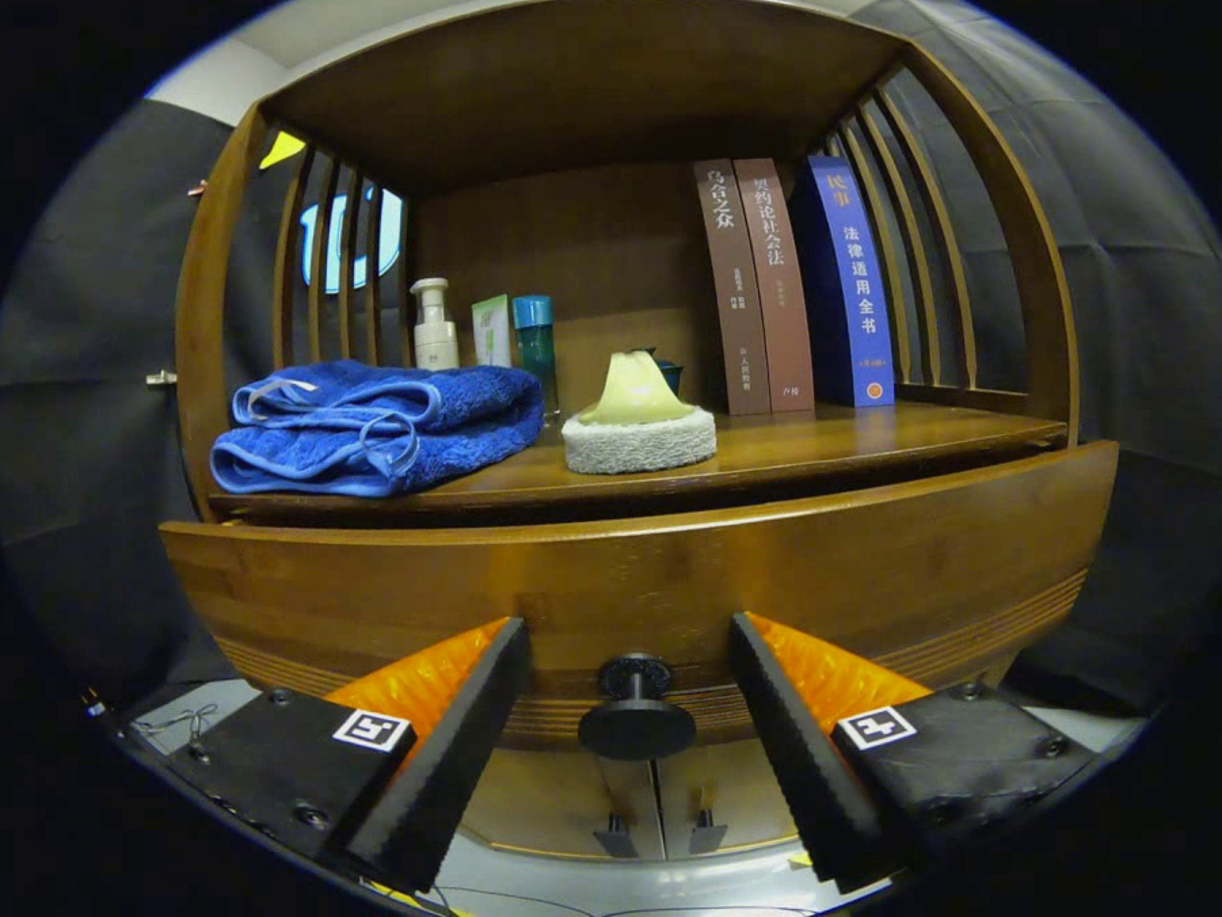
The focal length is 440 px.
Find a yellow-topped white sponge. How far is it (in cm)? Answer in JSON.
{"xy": [636, 425], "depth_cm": 19.2}
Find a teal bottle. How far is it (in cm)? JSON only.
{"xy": [536, 341], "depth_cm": 40.8}
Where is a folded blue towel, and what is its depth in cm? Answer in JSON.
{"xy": [376, 429], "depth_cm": 19.1}
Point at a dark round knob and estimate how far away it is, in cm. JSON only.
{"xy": [636, 715], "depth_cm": 10.2}
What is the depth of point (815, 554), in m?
0.137
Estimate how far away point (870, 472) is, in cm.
16.9
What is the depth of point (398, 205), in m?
0.456
